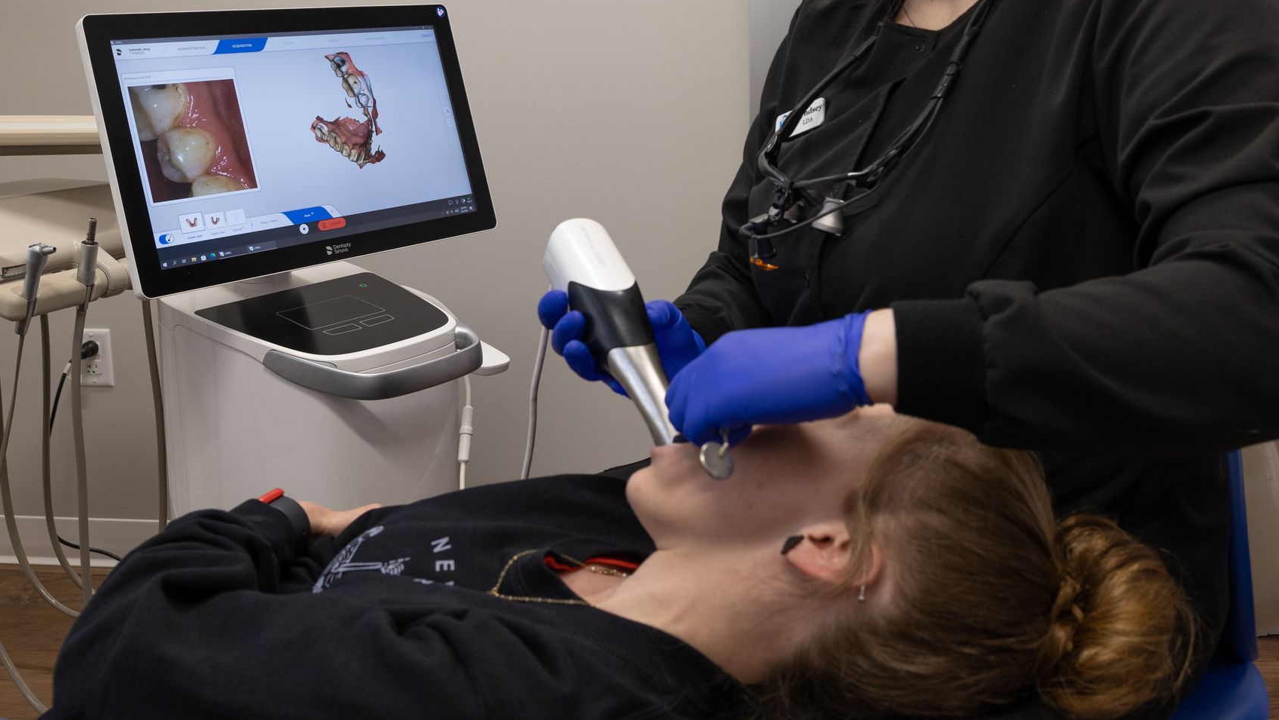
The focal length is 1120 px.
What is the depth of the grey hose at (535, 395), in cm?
130.6
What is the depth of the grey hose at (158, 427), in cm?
171.6
